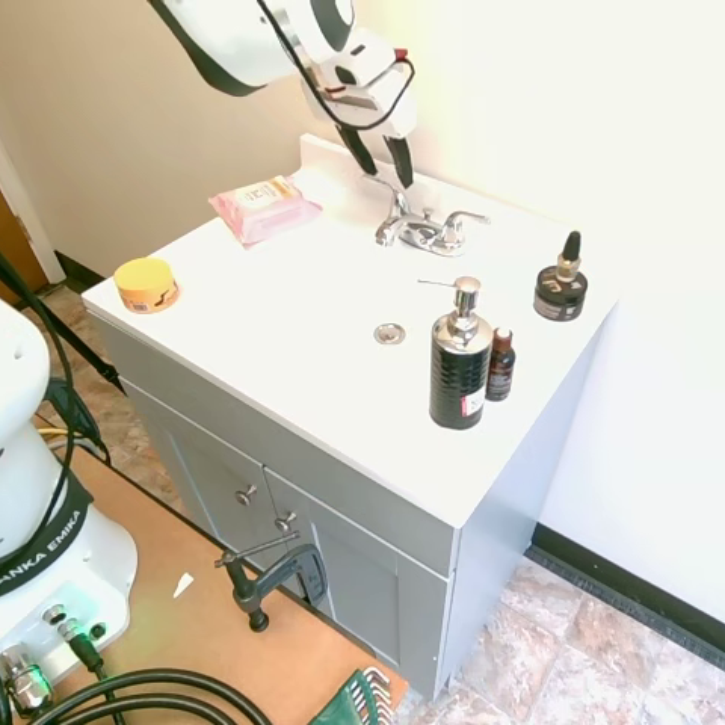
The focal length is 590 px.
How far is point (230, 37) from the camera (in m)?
0.623
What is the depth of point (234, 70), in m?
0.646
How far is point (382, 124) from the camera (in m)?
0.779
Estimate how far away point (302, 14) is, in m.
0.610
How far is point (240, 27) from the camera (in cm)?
61.9
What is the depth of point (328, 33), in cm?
62.8
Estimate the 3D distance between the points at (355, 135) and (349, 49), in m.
0.164
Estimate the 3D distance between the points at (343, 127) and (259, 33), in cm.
25.5
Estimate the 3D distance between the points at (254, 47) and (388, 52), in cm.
17.0
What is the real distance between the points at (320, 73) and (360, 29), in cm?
7.3
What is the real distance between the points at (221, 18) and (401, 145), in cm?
27.6
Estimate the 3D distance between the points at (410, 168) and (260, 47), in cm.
28.0
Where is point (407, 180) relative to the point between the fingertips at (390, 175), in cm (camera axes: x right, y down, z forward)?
2.7, 1.8, -3.8
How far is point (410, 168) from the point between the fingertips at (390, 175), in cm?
5.6
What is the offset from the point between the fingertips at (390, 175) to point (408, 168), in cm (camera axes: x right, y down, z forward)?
3.0, 0.4, -4.8
